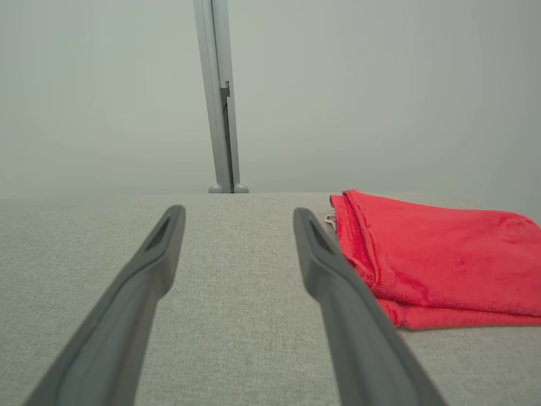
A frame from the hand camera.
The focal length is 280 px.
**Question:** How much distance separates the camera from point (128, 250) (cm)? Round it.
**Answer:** 30 cm

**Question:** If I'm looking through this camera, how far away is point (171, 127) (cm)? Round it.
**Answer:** 65 cm

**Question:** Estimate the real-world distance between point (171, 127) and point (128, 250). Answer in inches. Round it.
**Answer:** 17 in

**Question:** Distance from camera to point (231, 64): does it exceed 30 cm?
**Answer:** yes

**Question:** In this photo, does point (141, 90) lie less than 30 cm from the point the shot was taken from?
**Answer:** no

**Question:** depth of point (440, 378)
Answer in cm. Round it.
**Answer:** 19 cm

